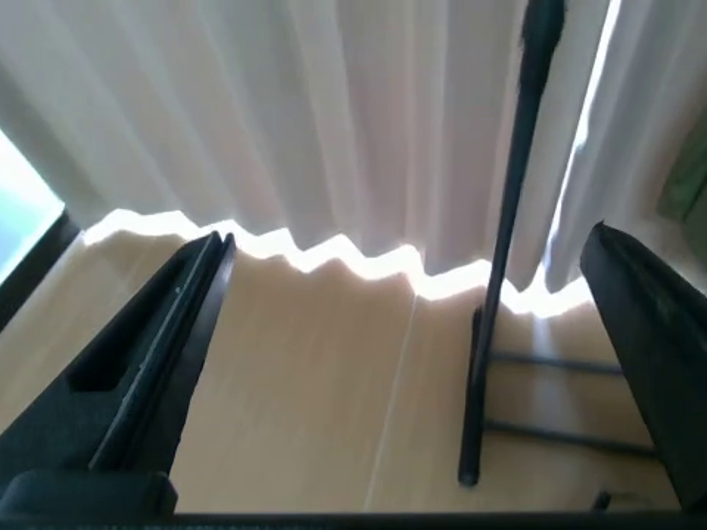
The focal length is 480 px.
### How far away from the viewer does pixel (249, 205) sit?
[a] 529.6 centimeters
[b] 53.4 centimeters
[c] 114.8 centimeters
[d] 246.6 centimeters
[c]

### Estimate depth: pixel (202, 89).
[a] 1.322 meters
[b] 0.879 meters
[b]

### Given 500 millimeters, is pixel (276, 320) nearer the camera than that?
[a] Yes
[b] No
[b]

